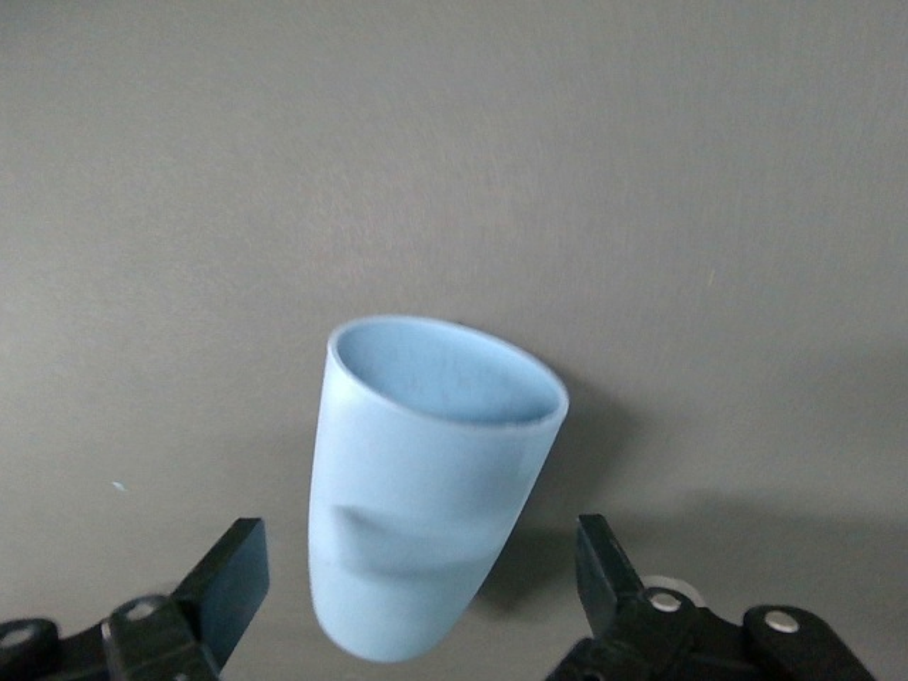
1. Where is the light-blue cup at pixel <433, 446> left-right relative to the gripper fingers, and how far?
right: 0.003 meters
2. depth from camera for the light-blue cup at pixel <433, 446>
0.155 meters
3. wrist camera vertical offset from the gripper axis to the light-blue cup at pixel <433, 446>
up: 0.035 meters
